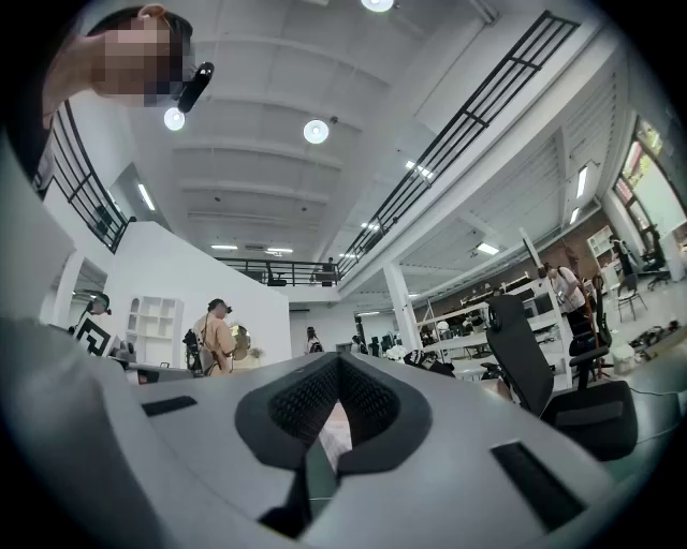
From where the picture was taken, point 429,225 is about 2.15 m away.
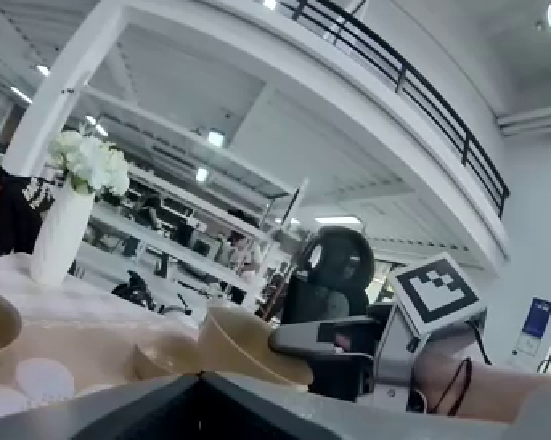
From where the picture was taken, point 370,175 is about 3.26 m away.
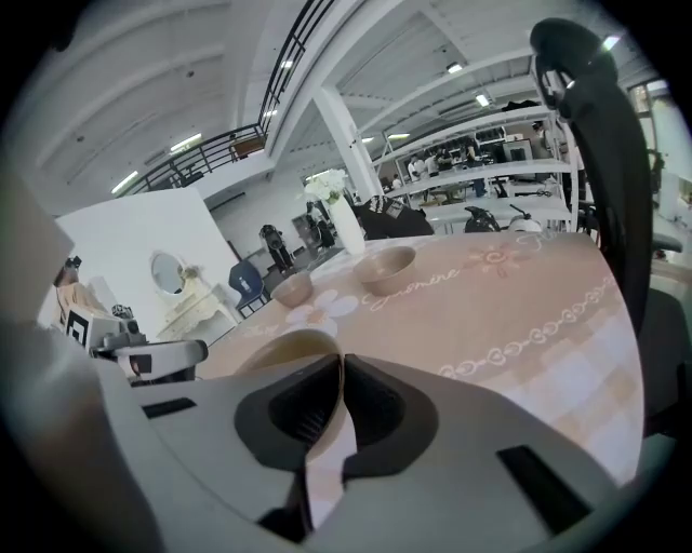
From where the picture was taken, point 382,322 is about 0.23 m away.
